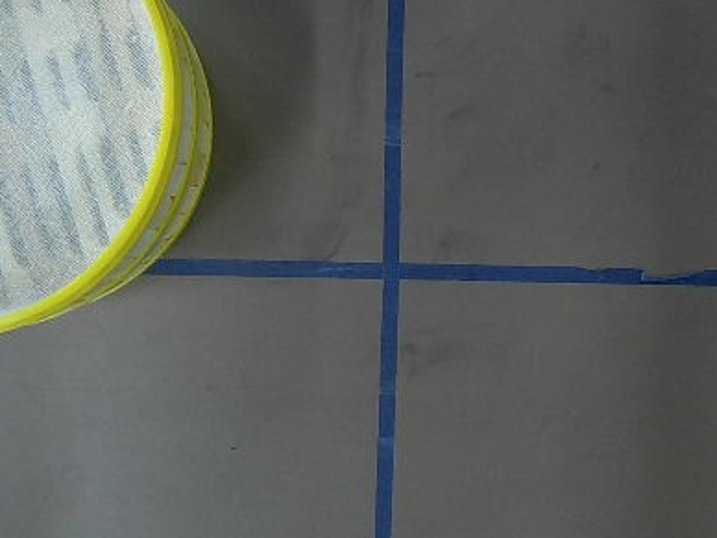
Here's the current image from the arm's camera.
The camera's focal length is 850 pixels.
### So how far away from us is the spot at (x=78, y=263) in this picture?
roughly 419 mm

### How far is the spot at (x=36, y=289) from where the picture was taken?
roughly 419 mm

### So how far away from us is the spot at (x=272, y=150) in this picture?
roughly 510 mm

### The spot at (x=150, y=23) and the spot at (x=278, y=126): which is further from the camera?
the spot at (x=278, y=126)

